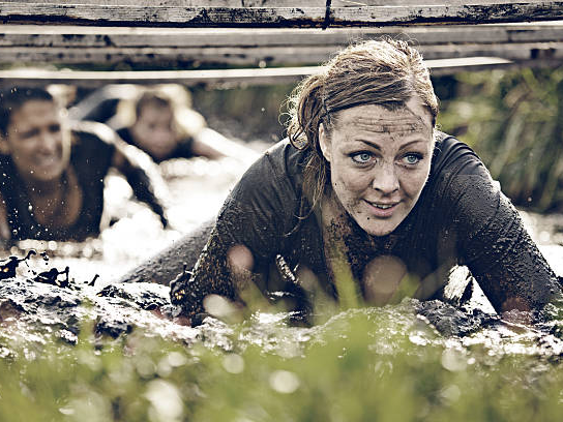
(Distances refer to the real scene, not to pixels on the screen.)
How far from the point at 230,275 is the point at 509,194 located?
4614 mm

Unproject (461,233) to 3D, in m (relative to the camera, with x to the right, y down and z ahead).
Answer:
(0.63, 0.08, 3.01)

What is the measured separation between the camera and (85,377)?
2102 mm

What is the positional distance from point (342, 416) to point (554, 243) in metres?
4.54

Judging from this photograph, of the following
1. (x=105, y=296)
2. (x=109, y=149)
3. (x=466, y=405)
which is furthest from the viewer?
(x=109, y=149)

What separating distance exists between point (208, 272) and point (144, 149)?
17.7ft

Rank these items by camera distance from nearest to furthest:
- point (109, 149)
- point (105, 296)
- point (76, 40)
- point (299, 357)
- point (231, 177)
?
point (299, 357) < point (105, 296) < point (76, 40) < point (109, 149) < point (231, 177)

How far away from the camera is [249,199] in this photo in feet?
10.2

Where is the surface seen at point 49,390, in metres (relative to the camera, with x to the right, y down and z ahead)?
(-0.55, 0.43, 2.05)

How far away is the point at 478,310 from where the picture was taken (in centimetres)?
305

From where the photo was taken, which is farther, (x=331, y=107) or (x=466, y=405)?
(x=331, y=107)

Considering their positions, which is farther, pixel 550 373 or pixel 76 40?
pixel 76 40

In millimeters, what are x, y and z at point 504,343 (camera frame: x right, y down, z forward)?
(690, 411, 2646)

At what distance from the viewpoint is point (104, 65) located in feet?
34.7

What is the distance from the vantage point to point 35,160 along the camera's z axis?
606 centimetres

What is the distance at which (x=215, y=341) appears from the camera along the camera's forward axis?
2.58 meters

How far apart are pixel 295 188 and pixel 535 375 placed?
119cm

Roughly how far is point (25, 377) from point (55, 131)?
4.15m

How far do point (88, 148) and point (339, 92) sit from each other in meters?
4.16

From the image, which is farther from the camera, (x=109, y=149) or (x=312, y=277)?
(x=109, y=149)

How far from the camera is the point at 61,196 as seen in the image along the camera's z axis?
20.1 ft

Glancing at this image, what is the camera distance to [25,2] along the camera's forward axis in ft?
8.99

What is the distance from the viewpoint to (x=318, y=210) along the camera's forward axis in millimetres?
3184
